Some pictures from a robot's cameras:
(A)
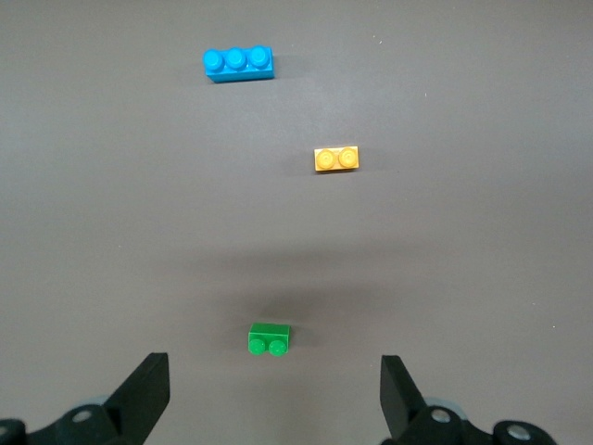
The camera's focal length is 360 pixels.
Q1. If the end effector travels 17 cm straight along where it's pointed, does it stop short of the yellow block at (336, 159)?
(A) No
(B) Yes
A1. B

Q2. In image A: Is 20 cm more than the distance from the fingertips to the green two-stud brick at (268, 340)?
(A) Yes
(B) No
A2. B

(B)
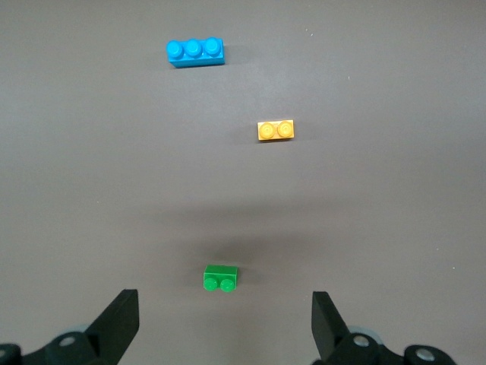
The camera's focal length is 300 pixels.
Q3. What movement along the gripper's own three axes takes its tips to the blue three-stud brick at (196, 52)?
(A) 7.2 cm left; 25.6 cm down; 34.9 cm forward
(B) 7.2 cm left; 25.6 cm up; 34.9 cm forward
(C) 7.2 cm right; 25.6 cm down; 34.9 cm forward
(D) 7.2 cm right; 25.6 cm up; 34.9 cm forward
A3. B

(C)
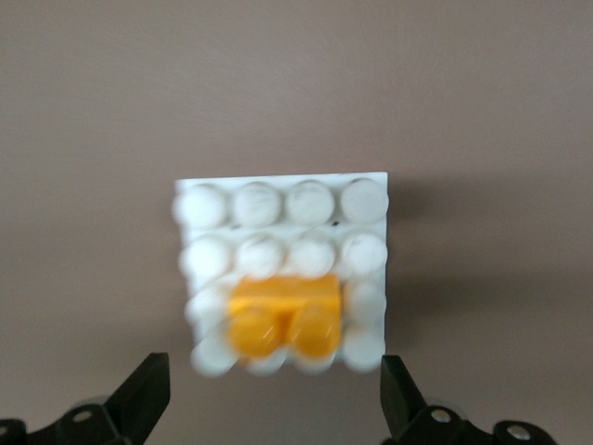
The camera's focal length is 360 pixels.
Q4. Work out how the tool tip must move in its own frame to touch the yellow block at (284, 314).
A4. 0.2 cm right; 1.0 cm up; 3.7 cm forward

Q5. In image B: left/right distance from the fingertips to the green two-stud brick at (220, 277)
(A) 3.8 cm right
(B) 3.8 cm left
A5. B

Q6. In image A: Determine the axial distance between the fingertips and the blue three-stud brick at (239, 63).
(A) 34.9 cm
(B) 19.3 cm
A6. A

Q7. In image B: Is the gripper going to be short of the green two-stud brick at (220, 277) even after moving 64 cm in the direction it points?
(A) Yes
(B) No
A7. B

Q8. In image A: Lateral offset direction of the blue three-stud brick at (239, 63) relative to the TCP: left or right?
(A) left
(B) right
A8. A

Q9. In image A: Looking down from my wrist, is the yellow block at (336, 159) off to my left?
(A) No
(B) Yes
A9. A

